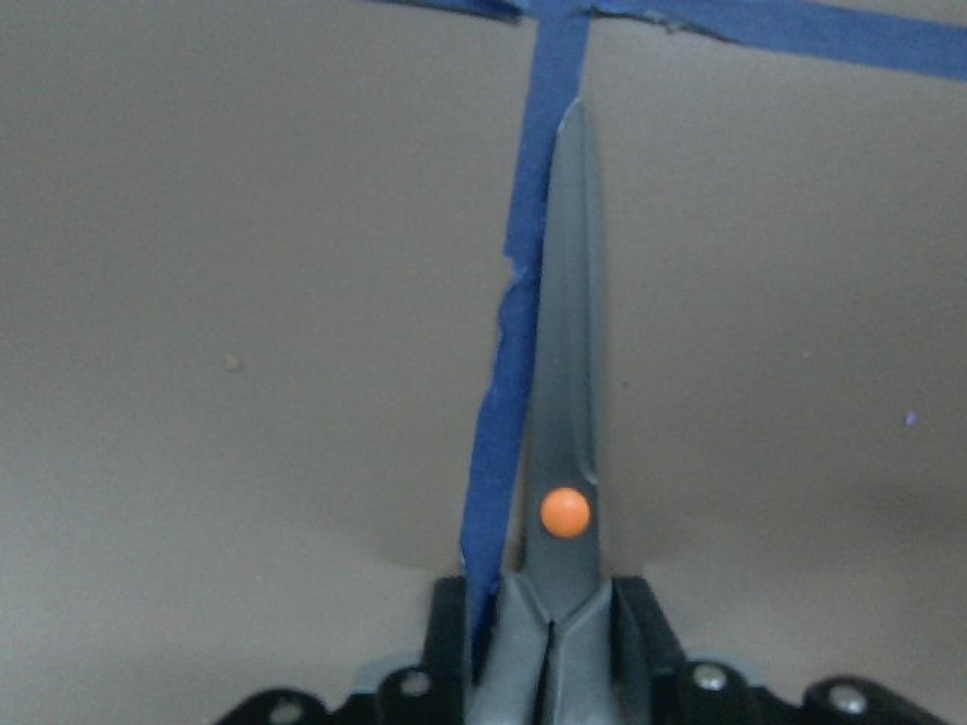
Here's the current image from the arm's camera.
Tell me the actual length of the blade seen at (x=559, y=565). Roughly 9.9 cm.
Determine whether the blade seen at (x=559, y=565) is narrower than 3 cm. yep
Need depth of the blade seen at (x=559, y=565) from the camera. I'd say 14.3 cm.
